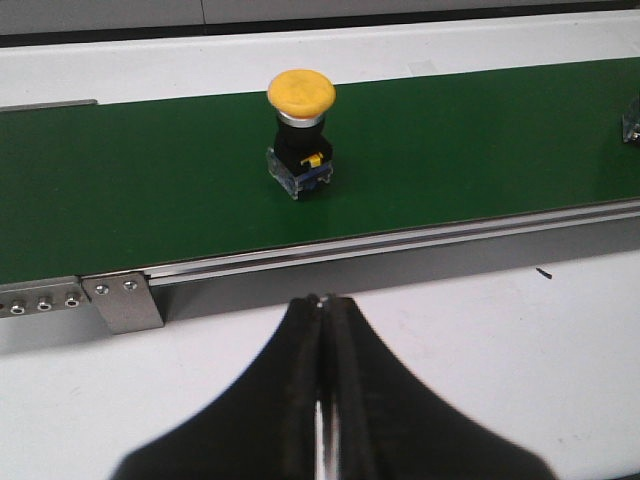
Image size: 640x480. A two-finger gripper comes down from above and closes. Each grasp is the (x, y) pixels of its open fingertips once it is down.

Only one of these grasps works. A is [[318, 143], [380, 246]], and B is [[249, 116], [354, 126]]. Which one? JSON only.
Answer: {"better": "B", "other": "finger_hits_object"}

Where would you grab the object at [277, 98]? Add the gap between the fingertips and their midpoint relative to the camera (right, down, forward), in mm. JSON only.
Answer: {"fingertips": [[250, 126], [350, 129]], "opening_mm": 59, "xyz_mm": [-12, -53, 290]}

